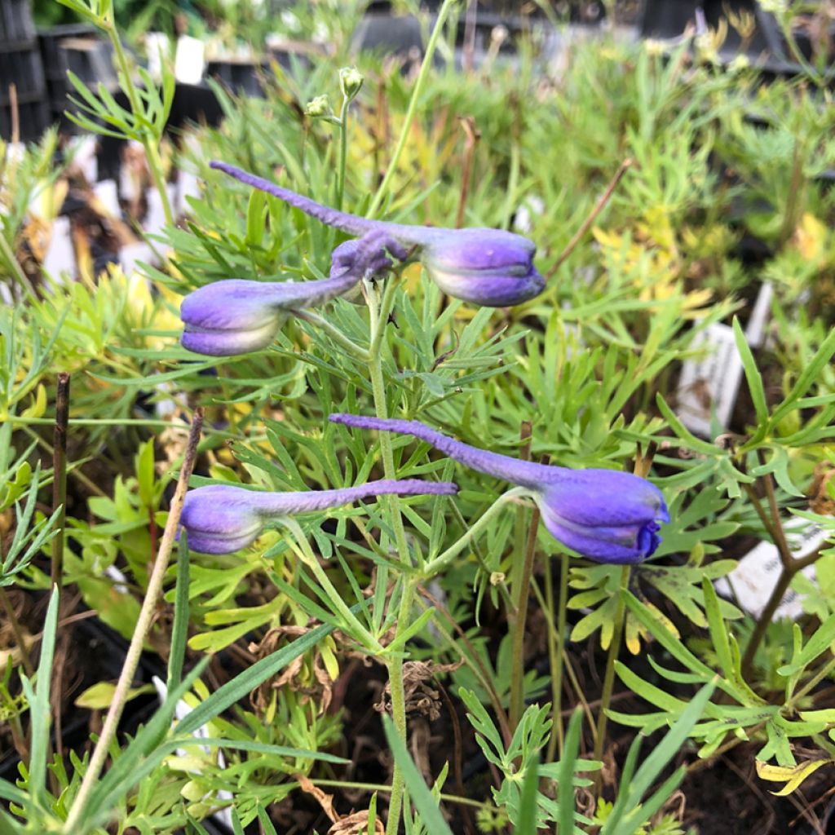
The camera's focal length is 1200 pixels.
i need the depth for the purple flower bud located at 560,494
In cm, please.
Close to 12 centimeters.
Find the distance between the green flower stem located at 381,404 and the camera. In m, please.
Approximately 0.13 meters.
